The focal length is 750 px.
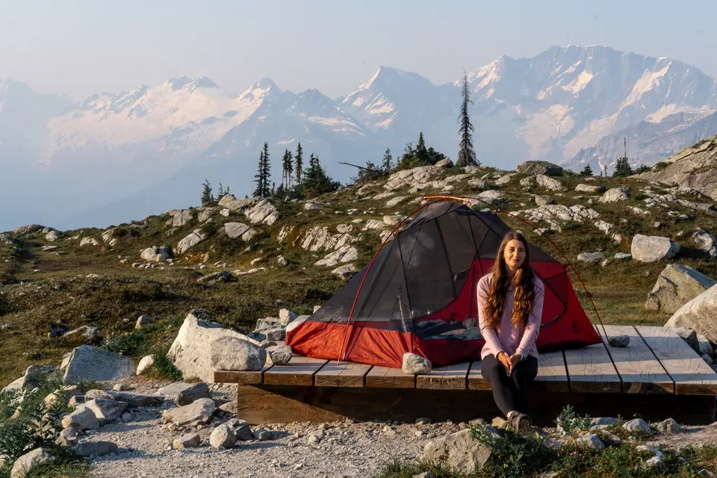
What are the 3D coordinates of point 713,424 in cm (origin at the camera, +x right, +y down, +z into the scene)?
(405, 212, 837)

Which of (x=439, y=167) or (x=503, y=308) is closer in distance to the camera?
(x=503, y=308)

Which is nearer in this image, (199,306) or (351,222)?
(199,306)

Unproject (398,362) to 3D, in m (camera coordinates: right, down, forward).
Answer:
(0.55, 1.71, 10.28)

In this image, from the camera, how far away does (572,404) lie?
963 centimetres

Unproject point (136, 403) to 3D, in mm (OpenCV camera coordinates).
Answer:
(-3406, 2528, 11540)

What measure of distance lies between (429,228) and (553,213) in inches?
1055

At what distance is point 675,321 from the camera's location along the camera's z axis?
50.4ft

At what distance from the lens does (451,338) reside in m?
10.5

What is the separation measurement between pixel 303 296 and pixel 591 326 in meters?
12.2

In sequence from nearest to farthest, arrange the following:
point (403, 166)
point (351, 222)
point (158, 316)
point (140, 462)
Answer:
point (140, 462), point (158, 316), point (351, 222), point (403, 166)

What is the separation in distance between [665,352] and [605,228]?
76.5 ft

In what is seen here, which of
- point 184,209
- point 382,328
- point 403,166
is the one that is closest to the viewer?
point 382,328

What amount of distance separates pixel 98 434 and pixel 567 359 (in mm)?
6606

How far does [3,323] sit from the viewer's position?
21325mm

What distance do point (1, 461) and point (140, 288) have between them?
13218mm

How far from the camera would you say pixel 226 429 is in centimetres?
931

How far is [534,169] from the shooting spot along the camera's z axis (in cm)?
5404

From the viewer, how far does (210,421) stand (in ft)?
34.5

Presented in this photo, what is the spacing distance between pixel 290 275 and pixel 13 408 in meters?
22.4

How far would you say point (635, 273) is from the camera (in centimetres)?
2784

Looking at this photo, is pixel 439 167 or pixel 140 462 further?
pixel 439 167

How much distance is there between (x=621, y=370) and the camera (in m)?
9.78
